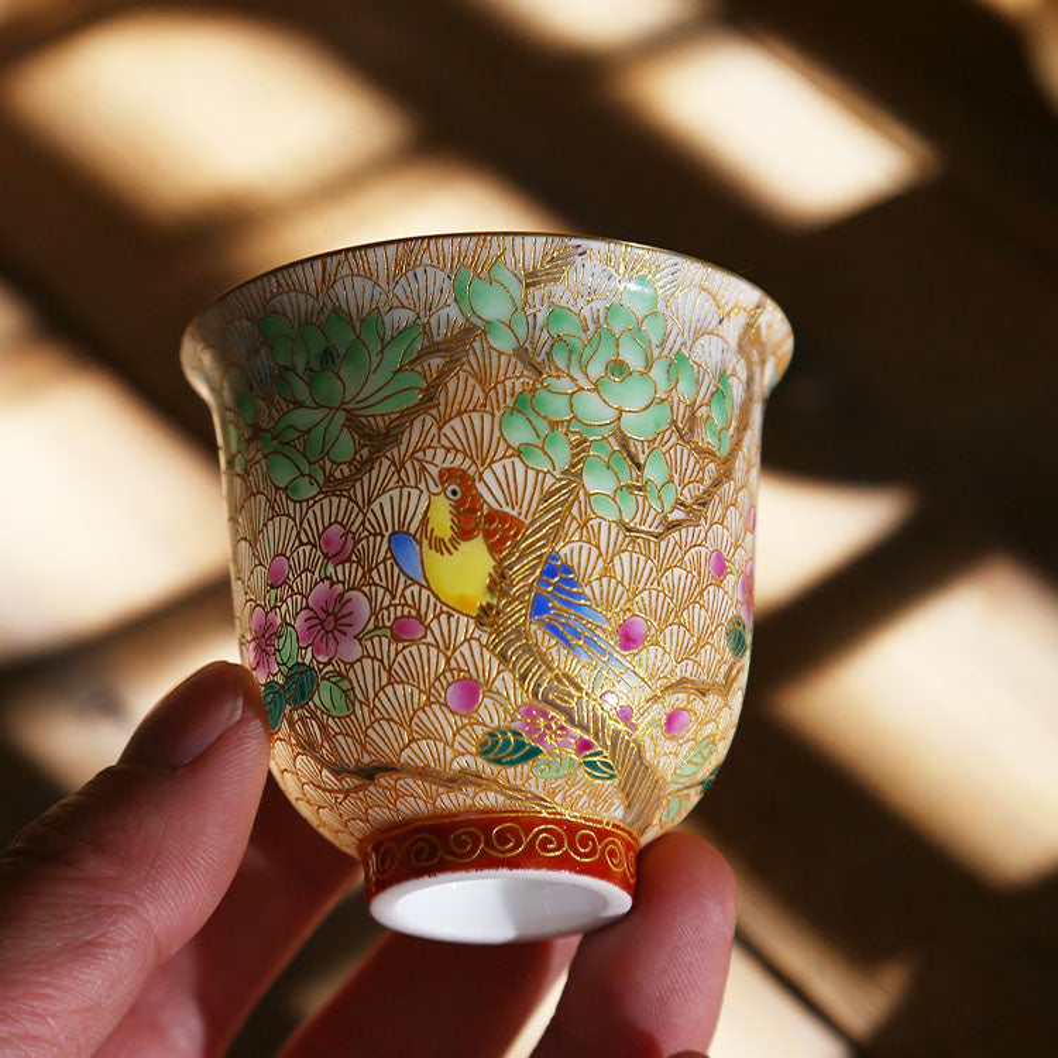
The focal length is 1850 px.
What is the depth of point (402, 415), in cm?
18.2
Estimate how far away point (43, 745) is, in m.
0.267
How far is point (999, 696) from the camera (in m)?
0.258
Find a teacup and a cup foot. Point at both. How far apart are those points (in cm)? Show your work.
Teacup: pixel (493, 555), depth ≈ 18.1 cm
Cup foot: pixel (500, 878), depth ≈ 19.0 cm
Offset in the image plane ≈ 3.3 cm
Depth offset = 19.0 - 18.1 = 0.9 cm
Straight-line distance = √(offset in the image plane² + depth offset²) = √(3.3² + 0.9²) = 3.4 cm
